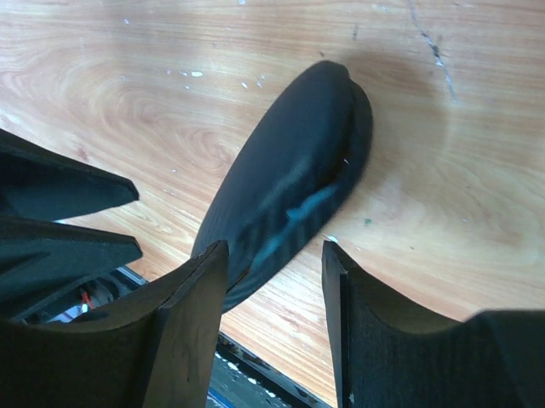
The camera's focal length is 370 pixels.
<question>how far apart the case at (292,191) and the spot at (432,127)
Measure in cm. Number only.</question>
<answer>6.3</answer>
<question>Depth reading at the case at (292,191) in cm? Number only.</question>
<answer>14.1</answer>
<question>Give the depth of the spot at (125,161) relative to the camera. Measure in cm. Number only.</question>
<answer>31.1</answer>
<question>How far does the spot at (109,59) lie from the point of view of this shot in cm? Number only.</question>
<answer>27.1</answer>
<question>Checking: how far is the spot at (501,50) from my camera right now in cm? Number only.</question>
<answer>12.1</answer>
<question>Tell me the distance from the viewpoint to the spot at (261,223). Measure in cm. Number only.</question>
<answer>14.8</answer>
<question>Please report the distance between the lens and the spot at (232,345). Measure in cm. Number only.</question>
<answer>32.9</answer>
